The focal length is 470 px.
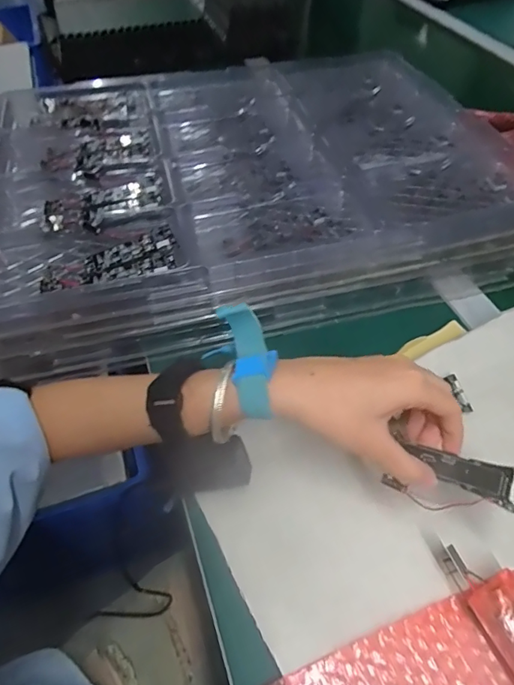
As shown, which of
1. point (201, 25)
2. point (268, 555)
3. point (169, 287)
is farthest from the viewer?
point (201, 25)

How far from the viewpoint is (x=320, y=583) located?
0.321 meters

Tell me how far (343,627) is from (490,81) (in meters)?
1.695

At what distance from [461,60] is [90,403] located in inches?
63.36

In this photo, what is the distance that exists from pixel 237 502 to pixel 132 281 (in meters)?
0.196

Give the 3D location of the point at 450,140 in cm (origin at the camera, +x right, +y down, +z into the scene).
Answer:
(22.7, -23.7, 54.5)

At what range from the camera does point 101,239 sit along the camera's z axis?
17.43 inches

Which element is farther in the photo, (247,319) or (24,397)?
(24,397)

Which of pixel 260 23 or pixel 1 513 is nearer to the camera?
pixel 1 513

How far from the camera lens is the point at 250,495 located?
35.2 centimetres

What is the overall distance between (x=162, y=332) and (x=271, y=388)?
168 millimetres

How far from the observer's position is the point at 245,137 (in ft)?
1.851

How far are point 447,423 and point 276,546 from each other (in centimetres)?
14.5

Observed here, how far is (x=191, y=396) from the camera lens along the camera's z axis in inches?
12.02

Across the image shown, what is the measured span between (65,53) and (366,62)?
557mm

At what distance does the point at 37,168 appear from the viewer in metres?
0.499

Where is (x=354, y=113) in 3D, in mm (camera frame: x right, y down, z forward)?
(122, -287, 584)

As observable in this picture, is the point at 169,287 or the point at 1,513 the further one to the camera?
the point at 169,287

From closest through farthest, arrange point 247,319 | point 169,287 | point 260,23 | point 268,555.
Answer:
1. point 247,319
2. point 268,555
3. point 169,287
4. point 260,23

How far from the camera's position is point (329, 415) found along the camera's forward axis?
289 millimetres

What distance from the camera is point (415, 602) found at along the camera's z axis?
0.312 meters

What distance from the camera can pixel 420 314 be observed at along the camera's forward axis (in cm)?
48.3

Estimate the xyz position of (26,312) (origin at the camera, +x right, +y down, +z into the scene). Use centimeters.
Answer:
(-18.6, -2.5, 38.6)
